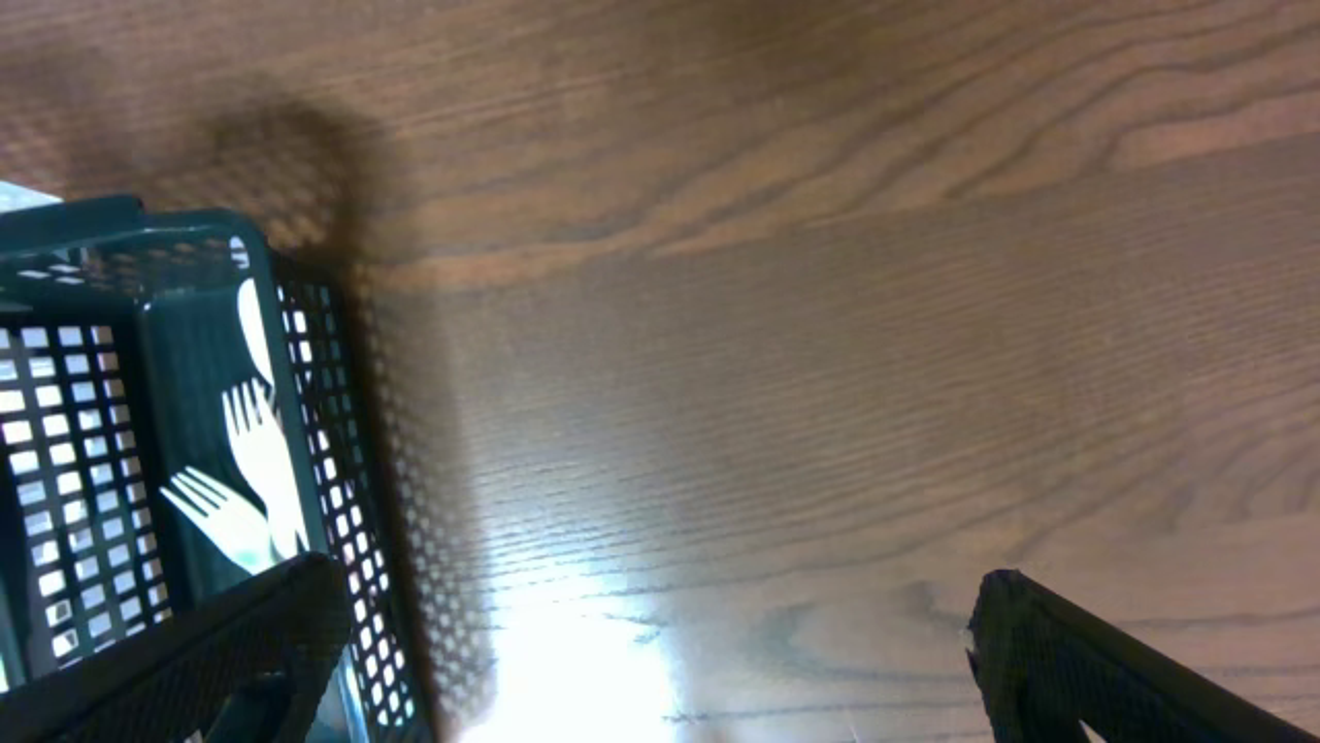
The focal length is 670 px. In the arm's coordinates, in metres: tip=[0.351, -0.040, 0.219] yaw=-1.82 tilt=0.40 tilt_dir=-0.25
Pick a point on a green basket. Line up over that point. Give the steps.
Green basket: pixel (126, 353)
Going straight down, the gripper lands at: (655, 426)
Error right in the image: about -0.249 m
Error up in the image: about 0.033 m
Image right, in the arm's axes = (cos(yaw), sin(yaw)) = (cos(-1.82), sin(-1.82)) = (-0.247, -0.969)
Image up, in the arm's axes = (-sin(yaw), cos(yaw)) = (0.969, -0.247)
Move = error right * image right + error up * image up = -0.249 * (-0.247, -0.969) + 0.033 * (0.969, -0.247) = (0.093, 0.233) m
Target = tip + move = (0.351, -0.040) + (0.093, 0.233) = (0.444, 0.193) m
Distance to move = sqrt(0.093^2 + 0.233^2) = 0.251 m
Lined up before the move (within 0.02 m)? 0.251 >= 0.02, so no
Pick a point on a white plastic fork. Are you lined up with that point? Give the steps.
White plastic fork: pixel (217, 508)
Going straight down, the gripper lands at: (655, 426)
Error right in the image: about -0.206 m
Error up in the image: about -0.040 m
Image right, in the arm's axes = (cos(yaw), sin(yaw)) = (cos(-1.82), sin(-1.82)) = (-0.247, -0.969)
Image up, in the arm's axes = (-sin(yaw), cos(yaw)) = (0.969, -0.247)
Move = error right * image right + error up * image up = -0.206 * (-0.247, -0.969) + (-0.040) * (0.969, -0.247) = (0.012, 0.209) m
Target = tip + move = (0.351, -0.040) + (0.012, 0.209) = (0.363, 0.169) m
Distance to move = sqrt(0.012^2 + 0.209^2) = 0.209 m
Lined up (within 0.02 m)? 0.209 >= 0.02, so no
